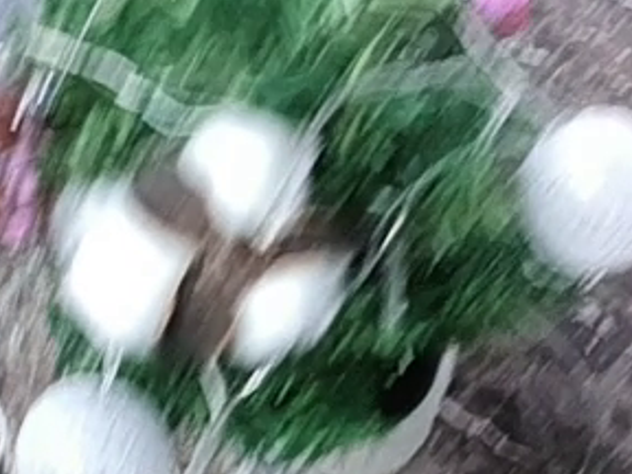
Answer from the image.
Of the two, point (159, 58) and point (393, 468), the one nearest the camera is point (159, 58).
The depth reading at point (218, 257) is 173mm.
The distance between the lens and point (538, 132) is 225mm.
